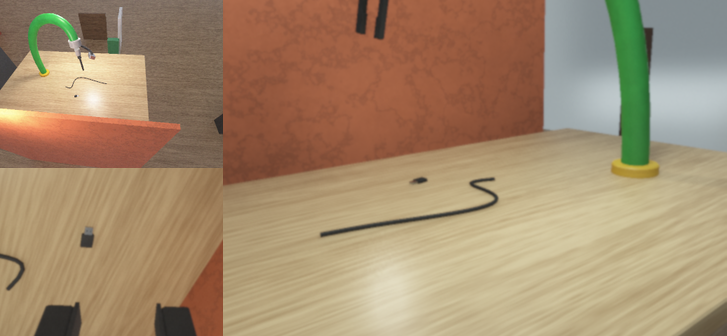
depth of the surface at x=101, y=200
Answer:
The surface at x=101, y=200 has a depth from the camera of 0.348 m.
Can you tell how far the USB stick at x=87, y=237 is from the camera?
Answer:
Measured from the camera, the USB stick at x=87, y=237 is 0.367 m away.
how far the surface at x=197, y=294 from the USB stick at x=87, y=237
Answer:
Straight-line distance, the surface at x=197, y=294 to the USB stick at x=87, y=237: 0.393 m.
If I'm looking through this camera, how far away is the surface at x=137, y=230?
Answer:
In camera coordinates, the surface at x=137, y=230 has a depth of 0.385 m.
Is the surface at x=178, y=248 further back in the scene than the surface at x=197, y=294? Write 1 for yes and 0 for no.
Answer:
0
